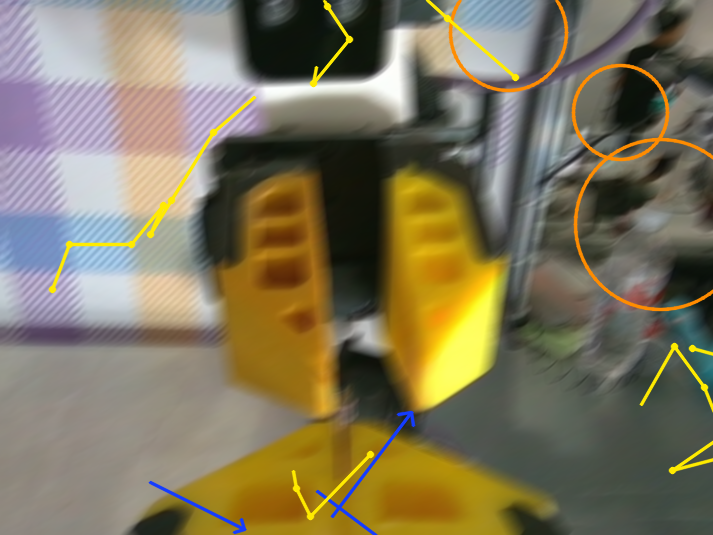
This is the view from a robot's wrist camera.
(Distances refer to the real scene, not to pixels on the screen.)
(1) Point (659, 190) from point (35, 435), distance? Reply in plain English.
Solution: Looks like 131.4 centimeters.
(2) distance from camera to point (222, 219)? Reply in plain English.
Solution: I'd say 12.7 centimeters.
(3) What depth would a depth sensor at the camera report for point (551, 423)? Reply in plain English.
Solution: About 59.8 centimeters from the camera.
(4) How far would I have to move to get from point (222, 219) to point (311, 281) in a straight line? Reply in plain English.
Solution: Best guess: 3.1 centimeters.
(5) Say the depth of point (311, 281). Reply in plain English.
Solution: Maybe 11.4 centimeters.
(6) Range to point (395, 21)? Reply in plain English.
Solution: Roughly 14.6 centimeters from the viewpoint.
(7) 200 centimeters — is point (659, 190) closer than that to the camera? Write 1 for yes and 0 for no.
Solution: 1
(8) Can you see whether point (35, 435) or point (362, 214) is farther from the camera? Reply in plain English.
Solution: Point (35, 435) is farther.
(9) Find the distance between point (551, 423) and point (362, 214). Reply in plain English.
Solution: Best guess: 52.4 centimeters.
